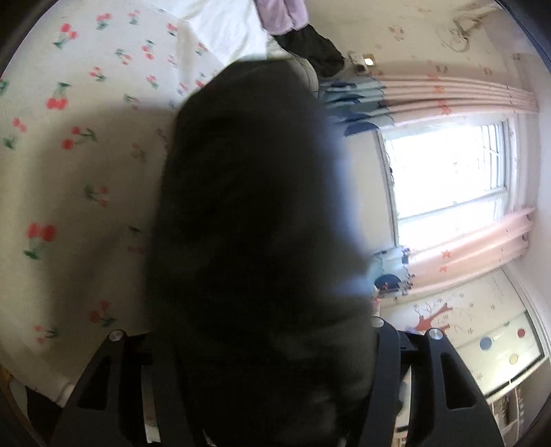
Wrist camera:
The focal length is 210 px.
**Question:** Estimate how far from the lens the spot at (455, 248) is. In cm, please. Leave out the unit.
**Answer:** 115.5

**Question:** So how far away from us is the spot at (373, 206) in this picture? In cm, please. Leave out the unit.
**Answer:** 131.6

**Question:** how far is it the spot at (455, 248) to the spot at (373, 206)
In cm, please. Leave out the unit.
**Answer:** 76.3

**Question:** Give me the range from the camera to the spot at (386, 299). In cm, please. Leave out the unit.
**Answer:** 156.2

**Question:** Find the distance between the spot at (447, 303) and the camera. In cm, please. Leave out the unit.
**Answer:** 129.6

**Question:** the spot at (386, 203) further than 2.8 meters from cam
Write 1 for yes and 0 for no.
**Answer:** 0

